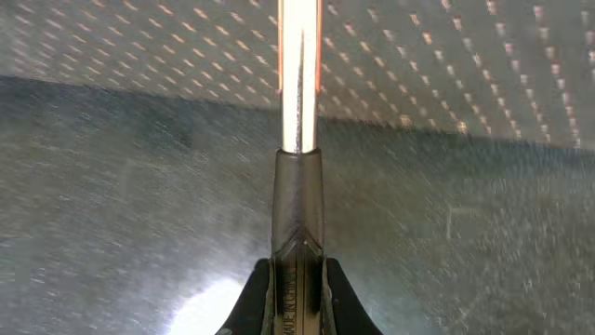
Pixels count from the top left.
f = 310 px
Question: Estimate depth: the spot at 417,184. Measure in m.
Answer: 0.272

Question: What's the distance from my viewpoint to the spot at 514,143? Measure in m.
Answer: 0.277

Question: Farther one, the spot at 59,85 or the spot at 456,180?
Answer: spot at 59,85

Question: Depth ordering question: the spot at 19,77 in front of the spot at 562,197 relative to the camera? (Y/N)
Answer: N

